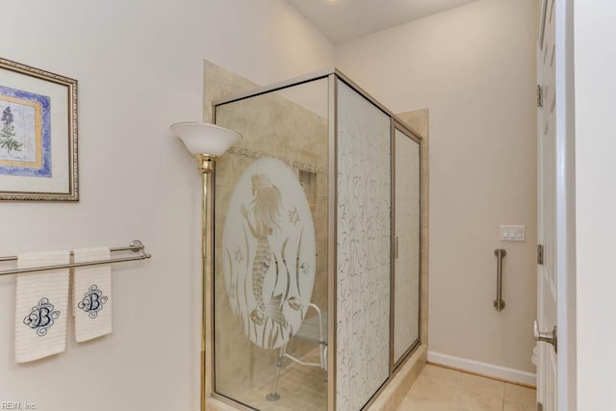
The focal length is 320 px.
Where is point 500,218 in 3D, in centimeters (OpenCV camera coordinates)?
(147, 10, 244)

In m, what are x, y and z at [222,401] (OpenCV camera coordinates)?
(-0.48, 1.12, 1.81)

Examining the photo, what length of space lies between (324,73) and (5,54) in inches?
47.9

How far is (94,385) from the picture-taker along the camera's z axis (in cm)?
137

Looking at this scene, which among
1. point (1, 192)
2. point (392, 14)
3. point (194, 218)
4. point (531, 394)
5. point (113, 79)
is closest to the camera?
point (1, 192)

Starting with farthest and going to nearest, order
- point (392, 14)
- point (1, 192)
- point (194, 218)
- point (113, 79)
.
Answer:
point (392, 14)
point (194, 218)
point (113, 79)
point (1, 192)

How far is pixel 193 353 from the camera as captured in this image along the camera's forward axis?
1.79 meters

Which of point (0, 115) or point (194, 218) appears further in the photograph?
point (194, 218)

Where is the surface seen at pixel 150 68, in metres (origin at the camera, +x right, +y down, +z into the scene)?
(-0.78, -0.67, 1.58)

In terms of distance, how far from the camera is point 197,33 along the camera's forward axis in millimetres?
1796

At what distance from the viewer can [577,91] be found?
2.02 ft

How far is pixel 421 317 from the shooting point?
2717 millimetres

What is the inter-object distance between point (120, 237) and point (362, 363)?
141cm

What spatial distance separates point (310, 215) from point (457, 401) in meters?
1.70

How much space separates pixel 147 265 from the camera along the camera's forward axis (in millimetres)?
1566

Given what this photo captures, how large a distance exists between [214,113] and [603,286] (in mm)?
1823

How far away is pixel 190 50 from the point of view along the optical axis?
175 cm

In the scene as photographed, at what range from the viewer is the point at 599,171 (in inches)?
23.7

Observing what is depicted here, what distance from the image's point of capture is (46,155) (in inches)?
48.7

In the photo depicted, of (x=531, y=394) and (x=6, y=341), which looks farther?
(x=531, y=394)

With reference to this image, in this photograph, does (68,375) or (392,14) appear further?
(392,14)

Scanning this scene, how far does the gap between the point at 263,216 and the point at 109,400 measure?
1.07 metres

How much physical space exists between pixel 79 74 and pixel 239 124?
75cm
